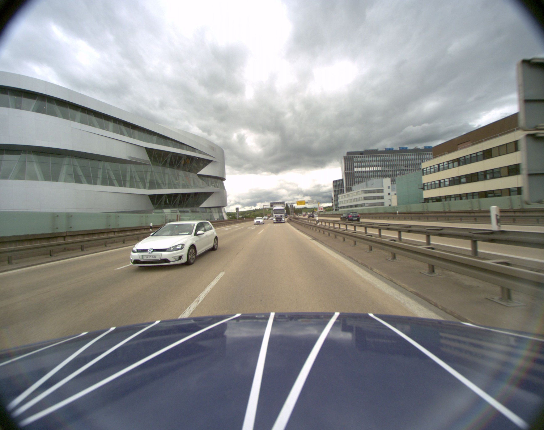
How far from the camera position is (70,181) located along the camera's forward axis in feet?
140

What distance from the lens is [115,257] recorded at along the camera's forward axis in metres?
8.91

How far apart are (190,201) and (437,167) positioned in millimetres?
79103

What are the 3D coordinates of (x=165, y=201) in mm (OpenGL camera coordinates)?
(-35421, 5231, -62890)

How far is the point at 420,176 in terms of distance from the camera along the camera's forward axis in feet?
215

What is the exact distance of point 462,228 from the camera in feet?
44.9

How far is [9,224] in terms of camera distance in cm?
783

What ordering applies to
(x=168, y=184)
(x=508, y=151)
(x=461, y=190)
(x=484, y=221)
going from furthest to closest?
(x=168, y=184) → (x=461, y=190) → (x=508, y=151) → (x=484, y=221)

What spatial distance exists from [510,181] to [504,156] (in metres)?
4.81

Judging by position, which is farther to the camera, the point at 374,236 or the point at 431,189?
the point at 431,189

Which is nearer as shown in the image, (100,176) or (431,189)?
(100,176)

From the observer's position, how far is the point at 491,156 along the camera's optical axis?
38.7m

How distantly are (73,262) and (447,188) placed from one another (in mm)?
66195

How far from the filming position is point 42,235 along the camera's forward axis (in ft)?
29.2

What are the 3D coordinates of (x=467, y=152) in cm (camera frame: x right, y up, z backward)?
(4350, 1447, -4268)

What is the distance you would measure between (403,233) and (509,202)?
1672 centimetres

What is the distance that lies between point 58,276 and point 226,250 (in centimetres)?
567

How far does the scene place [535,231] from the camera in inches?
427

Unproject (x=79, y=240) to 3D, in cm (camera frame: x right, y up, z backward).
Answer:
(-1074, -132, -1056)

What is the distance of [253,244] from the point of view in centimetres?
1099

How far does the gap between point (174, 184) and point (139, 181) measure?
39.5 ft

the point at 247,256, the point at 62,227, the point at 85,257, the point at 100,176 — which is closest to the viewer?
the point at 247,256
